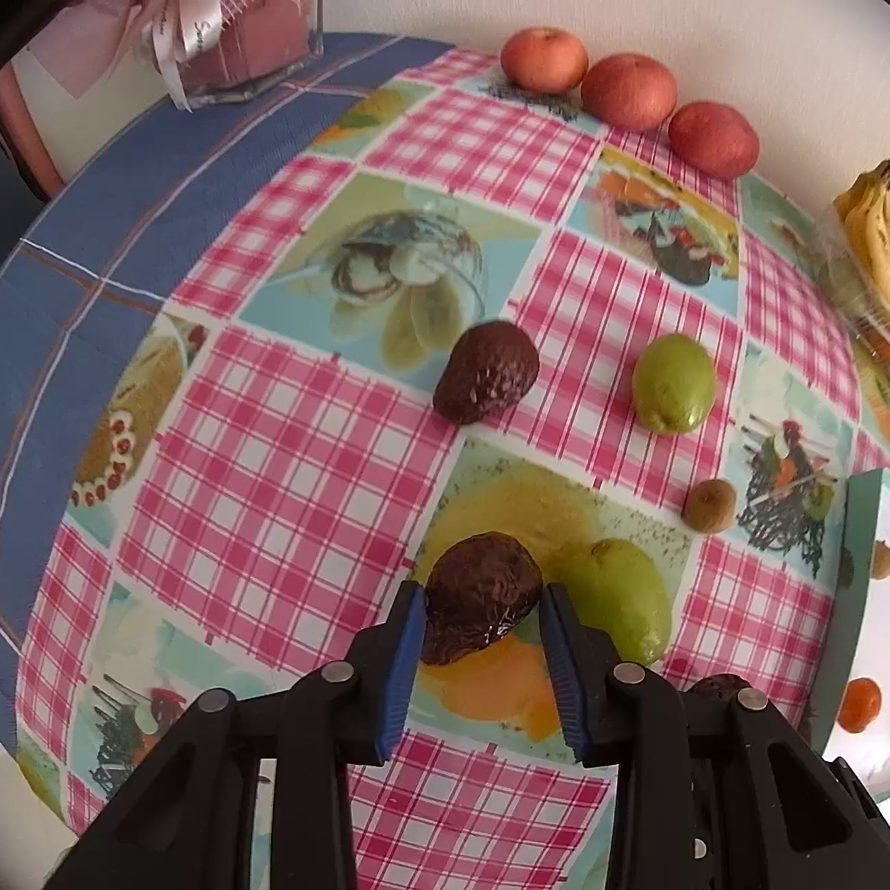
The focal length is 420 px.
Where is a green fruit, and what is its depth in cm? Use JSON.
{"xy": [674, 384], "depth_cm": 15.2}
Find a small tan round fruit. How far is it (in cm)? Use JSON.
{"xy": [711, 502], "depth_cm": 16.1}
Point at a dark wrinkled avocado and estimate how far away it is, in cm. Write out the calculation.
Position in the image: (483, 585)
Endpoints: (441, 556), (496, 638)
Span in the image = √((496 - 441)² + (638 - 556)²) = 99 px
Actual span ≈ 3.1 cm
Depth = focal length · actual span / span in the image = 420 · 3.1 / 99 = 13.2 cm
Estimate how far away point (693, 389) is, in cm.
15.2
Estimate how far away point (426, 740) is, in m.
0.14
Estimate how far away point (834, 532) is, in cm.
19.0
